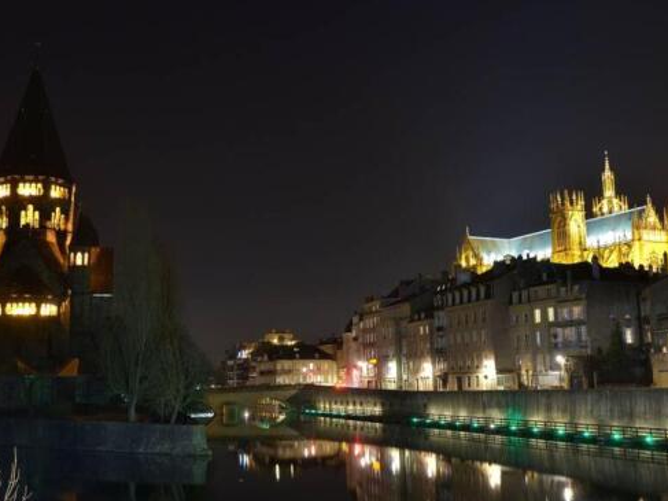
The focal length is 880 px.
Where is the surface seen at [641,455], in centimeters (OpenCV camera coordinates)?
(1995, 1328, 5738)

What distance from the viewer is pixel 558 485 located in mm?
48890

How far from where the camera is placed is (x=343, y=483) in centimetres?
5662

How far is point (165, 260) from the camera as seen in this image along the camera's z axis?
73525 millimetres

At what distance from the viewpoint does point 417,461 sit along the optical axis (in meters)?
64.3

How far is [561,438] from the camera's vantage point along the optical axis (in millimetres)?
68075

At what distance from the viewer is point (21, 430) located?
77.0 meters

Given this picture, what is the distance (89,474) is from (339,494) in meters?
17.8

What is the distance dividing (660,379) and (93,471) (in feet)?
157

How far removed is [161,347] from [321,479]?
60.0 feet

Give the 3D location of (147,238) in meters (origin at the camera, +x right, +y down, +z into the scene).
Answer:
(-15.80, -1.04, 74.32)

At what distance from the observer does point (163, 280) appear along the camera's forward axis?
72650mm

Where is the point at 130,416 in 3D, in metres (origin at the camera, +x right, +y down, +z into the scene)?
(-16.39, 13.39, 70.80)

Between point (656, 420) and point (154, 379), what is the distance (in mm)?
37086

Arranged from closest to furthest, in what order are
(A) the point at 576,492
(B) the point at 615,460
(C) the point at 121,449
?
(A) the point at 576,492 → (B) the point at 615,460 → (C) the point at 121,449

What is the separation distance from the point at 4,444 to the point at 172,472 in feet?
86.8

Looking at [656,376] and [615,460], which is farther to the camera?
[656,376]

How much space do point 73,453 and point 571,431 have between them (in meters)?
39.1

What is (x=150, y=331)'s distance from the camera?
7051 cm

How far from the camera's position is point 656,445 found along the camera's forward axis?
189 feet

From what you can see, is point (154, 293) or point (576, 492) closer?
point (576, 492)

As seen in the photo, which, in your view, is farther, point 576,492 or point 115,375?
point 115,375

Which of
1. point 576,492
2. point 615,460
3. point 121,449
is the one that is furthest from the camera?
point 121,449
